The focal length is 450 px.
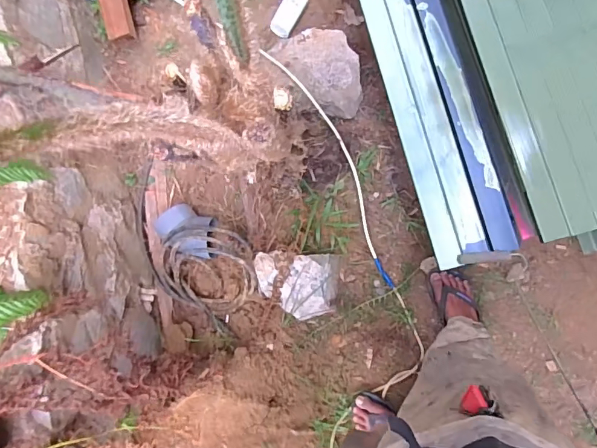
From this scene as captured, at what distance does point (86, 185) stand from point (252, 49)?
2.590 feet

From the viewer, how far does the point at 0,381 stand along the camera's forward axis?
0.956 metres

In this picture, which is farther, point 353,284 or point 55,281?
point 353,284

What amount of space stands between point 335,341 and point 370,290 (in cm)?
17.5

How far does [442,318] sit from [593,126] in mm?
605

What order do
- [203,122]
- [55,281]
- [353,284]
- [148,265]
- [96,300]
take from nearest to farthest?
[203,122]
[55,281]
[96,300]
[353,284]
[148,265]

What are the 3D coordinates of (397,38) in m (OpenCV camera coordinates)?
(0.242, -0.451, 1.068)

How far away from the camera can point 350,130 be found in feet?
4.288

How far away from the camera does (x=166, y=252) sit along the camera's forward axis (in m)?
1.350

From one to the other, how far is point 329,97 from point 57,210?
2.453 ft

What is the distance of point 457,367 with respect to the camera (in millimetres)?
694

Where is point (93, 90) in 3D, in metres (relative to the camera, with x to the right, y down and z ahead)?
(-0.284, -0.186, 0.649)

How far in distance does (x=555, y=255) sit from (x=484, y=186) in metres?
0.385

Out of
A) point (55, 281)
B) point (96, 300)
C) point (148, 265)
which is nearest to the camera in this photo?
point (55, 281)

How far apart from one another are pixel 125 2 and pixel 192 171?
0.529 m

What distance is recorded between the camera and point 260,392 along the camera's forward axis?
1215mm

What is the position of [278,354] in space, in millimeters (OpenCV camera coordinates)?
(-50, 361, 1267)

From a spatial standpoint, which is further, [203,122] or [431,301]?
[431,301]

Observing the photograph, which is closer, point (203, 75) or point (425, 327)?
point (203, 75)

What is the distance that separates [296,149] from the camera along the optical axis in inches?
34.95

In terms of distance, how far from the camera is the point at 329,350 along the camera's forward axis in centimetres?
128.3

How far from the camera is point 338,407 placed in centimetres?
124.6

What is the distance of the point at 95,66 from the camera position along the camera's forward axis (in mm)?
1417
